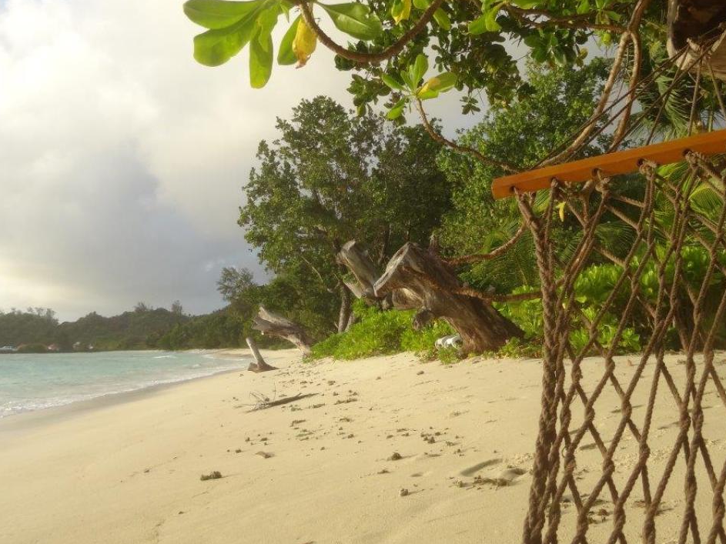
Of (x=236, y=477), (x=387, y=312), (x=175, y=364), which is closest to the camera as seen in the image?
(x=236, y=477)

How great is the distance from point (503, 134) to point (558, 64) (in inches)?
462

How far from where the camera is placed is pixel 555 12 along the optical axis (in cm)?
286

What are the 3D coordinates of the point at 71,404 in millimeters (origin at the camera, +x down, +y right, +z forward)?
(2628, -5793, 10496)

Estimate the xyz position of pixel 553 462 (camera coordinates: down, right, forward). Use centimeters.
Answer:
(38, 38, 107)

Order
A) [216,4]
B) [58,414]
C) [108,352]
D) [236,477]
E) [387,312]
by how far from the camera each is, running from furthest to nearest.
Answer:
1. [108,352]
2. [387,312]
3. [58,414]
4. [236,477]
5. [216,4]

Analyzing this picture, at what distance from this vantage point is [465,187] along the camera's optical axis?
51.0 ft

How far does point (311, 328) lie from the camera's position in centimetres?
2315

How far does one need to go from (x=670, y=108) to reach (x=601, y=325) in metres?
6.09

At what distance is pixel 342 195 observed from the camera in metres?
19.1

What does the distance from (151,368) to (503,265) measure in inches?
797

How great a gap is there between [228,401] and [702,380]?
7.73 m

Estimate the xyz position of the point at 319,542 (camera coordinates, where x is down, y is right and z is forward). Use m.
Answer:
(1.04, -0.17, 2.05)

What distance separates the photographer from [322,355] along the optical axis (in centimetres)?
1510

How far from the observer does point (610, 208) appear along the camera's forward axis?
141cm

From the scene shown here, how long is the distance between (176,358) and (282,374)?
28906mm

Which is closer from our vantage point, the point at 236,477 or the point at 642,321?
the point at 236,477

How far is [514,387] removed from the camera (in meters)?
4.43

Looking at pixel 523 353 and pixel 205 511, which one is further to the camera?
pixel 523 353

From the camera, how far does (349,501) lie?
2.43 meters

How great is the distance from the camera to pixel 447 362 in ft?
22.2

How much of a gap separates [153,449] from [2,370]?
27275mm

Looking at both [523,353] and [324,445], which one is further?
[523,353]
